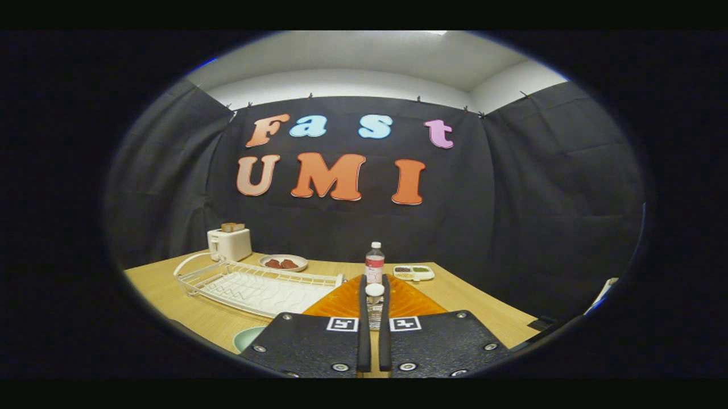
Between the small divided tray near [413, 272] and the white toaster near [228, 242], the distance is 74.5 cm.
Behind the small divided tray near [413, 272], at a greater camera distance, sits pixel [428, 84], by 48.1 cm.
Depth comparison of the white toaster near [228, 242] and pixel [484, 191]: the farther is pixel [484, 191].
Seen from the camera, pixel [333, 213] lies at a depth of 83.6 cm.
